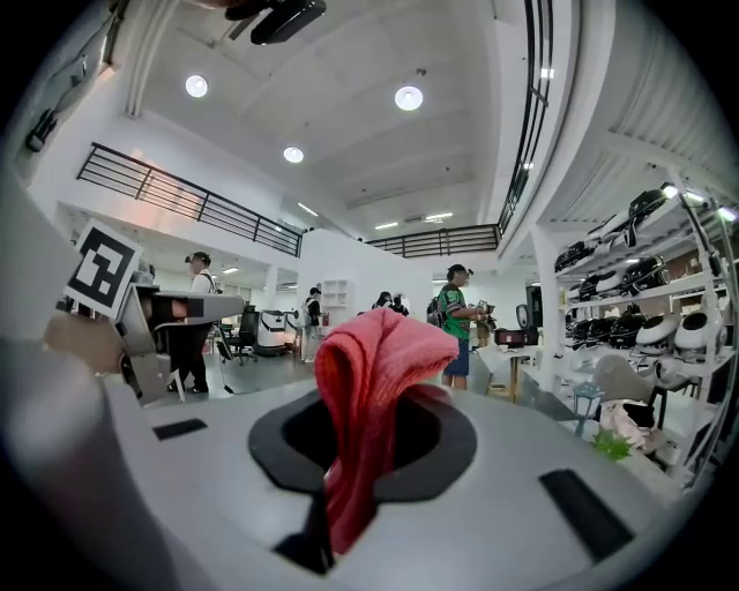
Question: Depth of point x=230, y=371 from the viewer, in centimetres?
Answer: 207cm.

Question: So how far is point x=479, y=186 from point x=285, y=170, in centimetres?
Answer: 614cm.

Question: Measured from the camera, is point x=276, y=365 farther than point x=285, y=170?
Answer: No.

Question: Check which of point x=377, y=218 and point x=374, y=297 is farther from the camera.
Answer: Point x=377, y=218.

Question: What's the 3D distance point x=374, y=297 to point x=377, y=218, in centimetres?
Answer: 449cm.

